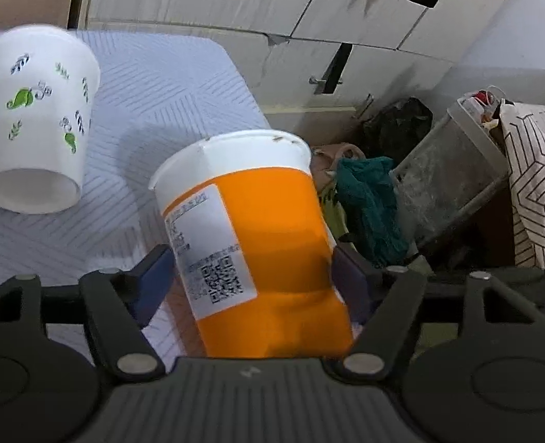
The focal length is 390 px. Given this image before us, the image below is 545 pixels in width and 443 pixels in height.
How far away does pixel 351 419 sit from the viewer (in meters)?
0.052

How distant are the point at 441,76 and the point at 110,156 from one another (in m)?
1.231

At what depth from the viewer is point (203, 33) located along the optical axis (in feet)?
1.895

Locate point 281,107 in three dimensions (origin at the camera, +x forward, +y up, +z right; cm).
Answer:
(87.7, 26.7, 2.3)

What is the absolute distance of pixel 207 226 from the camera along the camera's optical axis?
0.472 ft

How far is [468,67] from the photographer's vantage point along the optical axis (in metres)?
1.079

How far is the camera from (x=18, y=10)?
15.89 inches

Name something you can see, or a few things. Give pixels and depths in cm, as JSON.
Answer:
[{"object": "leaf-printed cup", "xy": [37, 117], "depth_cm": 14.2}, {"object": "orange cup", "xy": [269, 236], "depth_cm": 14.1}, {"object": "white patterned cloth", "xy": [150, 92], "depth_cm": 25.7}]

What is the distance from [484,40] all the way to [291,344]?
50.00 inches

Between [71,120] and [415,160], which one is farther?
[415,160]

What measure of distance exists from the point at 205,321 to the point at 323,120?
936 millimetres

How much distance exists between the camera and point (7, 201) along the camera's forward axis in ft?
0.516

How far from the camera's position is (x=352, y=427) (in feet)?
0.166

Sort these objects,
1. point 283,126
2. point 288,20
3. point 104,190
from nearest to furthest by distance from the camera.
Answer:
point 104,190 → point 288,20 → point 283,126

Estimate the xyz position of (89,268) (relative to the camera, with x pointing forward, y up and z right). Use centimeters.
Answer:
(17.7, -2.6, -9.1)

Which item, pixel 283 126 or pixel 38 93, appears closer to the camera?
pixel 38 93

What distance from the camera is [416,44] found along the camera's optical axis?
0.911 meters

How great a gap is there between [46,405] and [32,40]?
6.84 inches
